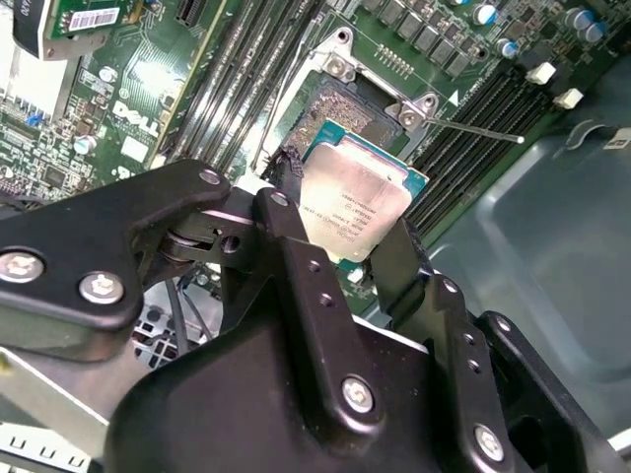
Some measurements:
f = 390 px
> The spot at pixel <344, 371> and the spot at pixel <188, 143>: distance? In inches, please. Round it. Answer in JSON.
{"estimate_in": 7}
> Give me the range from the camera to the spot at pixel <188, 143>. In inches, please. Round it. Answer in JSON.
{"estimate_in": 9}
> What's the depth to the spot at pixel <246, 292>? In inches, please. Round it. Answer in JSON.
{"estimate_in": 4}
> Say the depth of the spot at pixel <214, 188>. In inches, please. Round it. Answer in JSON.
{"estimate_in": 4}
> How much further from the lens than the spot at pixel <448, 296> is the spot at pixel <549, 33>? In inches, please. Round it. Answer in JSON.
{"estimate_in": 3}
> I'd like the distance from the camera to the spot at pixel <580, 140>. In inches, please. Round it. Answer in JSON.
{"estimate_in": 7}
